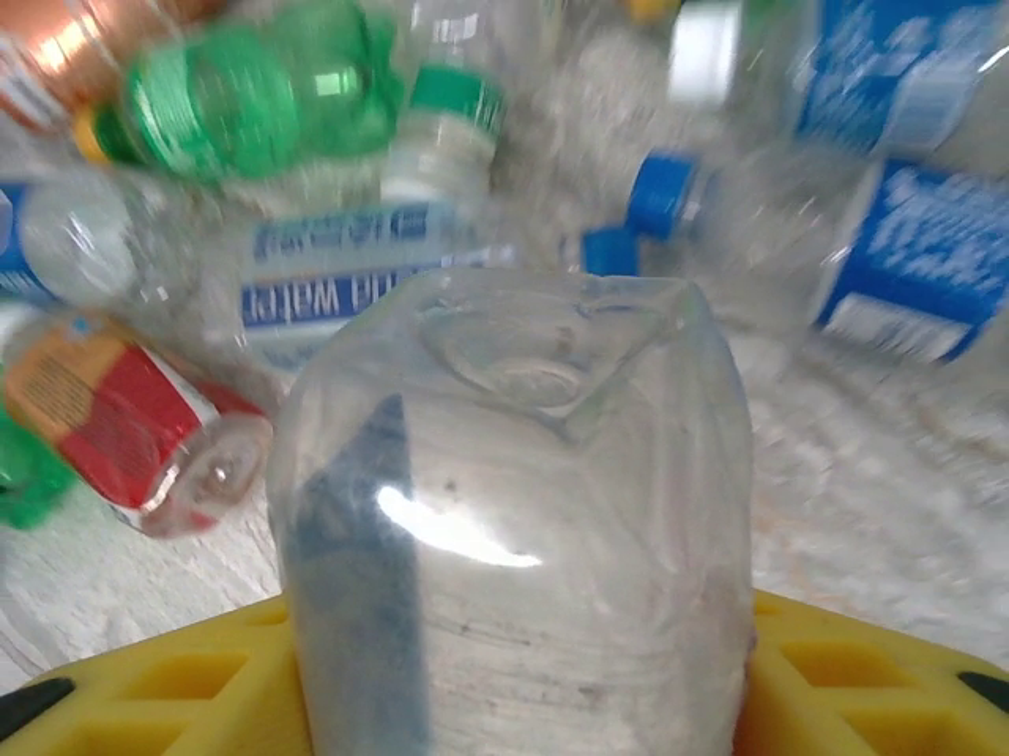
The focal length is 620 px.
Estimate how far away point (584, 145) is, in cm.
25.7
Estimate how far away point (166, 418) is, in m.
0.224
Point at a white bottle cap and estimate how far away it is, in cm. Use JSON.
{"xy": [705, 46], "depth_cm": 20.3}
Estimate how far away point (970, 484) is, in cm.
21.2
